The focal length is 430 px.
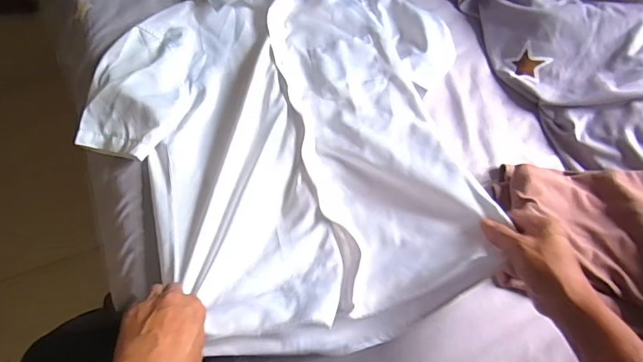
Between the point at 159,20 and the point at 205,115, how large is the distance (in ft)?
0.715

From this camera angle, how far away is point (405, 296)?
1.672ft

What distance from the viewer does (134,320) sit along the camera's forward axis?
0.420m

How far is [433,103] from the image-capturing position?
71.2cm

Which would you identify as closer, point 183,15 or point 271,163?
point 271,163

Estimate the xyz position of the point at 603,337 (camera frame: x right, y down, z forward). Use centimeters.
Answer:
(25.3, 14.0, 40.8)

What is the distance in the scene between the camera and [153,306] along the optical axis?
0.431 metres

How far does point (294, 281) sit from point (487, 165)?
0.362 meters

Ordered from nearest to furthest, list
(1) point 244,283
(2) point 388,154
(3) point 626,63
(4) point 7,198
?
(1) point 244,283, (2) point 388,154, (3) point 626,63, (4) point 7,198

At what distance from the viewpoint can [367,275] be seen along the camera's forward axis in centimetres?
55.0

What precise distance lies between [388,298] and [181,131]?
385mm

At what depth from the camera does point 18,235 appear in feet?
3.512

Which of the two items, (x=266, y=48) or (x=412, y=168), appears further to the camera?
(x=266, y=48)

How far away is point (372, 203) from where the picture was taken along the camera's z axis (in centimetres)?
60.8

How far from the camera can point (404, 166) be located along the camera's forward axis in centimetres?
59.1

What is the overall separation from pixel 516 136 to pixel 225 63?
50.0 centimetres

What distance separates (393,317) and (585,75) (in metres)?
0.513

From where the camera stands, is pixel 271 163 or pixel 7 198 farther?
pixel 7 198

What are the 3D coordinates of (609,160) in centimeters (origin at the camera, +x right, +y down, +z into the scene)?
(43.1, -3.2, 66.7)

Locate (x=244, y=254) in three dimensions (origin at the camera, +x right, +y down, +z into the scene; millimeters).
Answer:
(-103, 96, 569)

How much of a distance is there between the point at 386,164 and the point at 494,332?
0.858 ft

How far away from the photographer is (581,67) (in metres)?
0.714

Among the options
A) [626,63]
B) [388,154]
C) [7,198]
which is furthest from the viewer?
[7,198]
